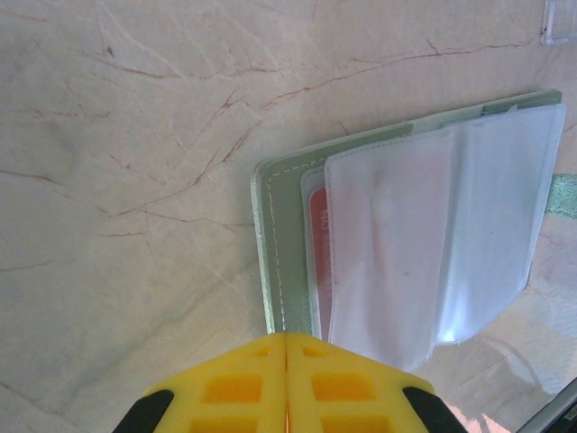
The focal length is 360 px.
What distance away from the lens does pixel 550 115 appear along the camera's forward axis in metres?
0.150

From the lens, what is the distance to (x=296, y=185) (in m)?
0.091

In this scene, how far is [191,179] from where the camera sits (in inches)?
3.17

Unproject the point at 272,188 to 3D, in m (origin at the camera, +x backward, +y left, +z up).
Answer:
(-0.090, 0.003, 0.007)

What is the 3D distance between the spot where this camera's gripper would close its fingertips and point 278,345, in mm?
13

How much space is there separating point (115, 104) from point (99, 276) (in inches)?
1.41

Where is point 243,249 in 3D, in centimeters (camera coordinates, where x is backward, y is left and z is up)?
(-9.3, 1.0, -0.8)

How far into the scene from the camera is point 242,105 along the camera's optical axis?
0.270ft

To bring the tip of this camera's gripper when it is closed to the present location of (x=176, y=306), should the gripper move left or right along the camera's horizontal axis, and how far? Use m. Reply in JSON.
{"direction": "left", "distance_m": 0.027}

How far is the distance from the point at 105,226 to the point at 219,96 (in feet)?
0.122

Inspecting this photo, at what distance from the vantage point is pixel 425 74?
114mm

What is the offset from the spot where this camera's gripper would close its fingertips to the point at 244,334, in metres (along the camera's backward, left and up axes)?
(-0.008, 0.012, 0.002)

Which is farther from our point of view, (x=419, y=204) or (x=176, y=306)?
(x=419, y=204)

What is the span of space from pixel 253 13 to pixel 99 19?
3.2 centimetres

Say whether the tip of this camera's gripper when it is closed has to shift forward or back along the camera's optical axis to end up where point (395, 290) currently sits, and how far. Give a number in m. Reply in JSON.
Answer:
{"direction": "forward", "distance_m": 0.027}

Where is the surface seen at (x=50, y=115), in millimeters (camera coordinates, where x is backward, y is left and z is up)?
(-63, 42, 18)

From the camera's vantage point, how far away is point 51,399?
0.076 metres

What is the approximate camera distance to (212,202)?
8.5 centimetres

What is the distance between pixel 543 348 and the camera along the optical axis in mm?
268

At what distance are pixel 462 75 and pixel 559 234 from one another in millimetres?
158

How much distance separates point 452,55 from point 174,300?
11.7 centimetres

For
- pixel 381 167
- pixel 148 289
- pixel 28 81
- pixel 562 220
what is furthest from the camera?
pixel 562 220

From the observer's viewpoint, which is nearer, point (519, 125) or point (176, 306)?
point (176, 306)

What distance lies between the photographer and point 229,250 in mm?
91

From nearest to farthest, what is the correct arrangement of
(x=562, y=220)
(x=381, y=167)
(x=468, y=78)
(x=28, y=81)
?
(x=28, y=81)
(x=381, y=167)
(x=468, y=78)
(x=562, y=220)

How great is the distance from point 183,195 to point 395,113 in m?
0.071

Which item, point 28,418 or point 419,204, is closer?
point 28,418
